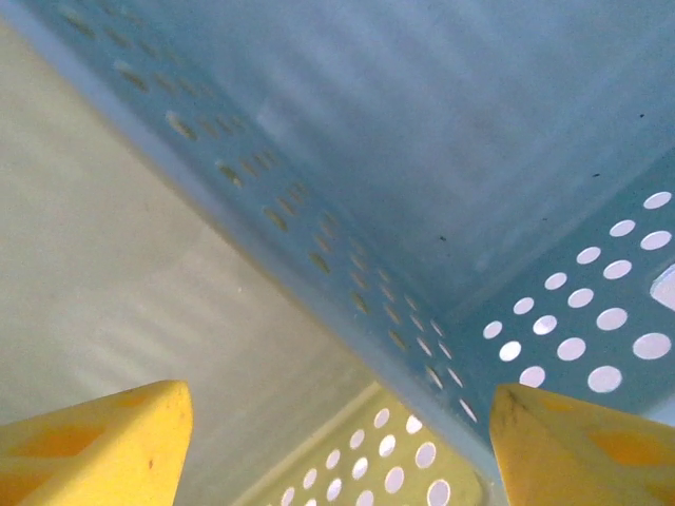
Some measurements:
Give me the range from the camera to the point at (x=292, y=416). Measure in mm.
197 millimetres

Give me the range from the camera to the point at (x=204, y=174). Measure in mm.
86 millimetres

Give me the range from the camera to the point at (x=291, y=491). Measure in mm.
191 millimetres

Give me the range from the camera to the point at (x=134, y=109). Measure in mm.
82 millimetres

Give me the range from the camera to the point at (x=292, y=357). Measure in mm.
188 millimetres

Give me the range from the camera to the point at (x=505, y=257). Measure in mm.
175 millimetres

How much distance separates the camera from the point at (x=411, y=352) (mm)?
110 millimetres

